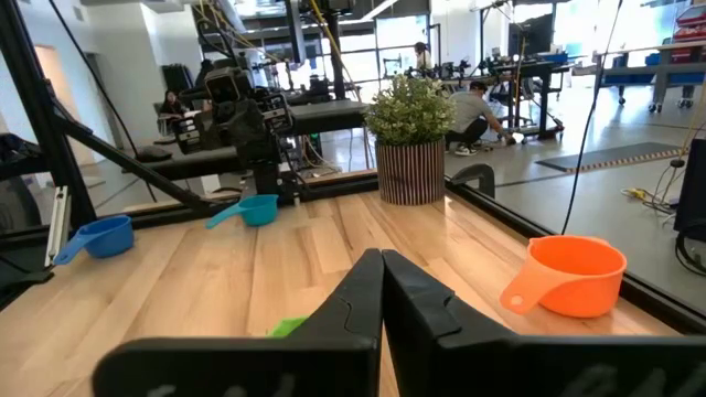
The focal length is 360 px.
- To push the handle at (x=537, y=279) off the farther of the photo's left and right edges, which side of it do I poke, right or left?
- Right
- Which direction, left or right, do you sweep the orange measuring cup to get it farther from the gripper, as the camera sees it?
- Right
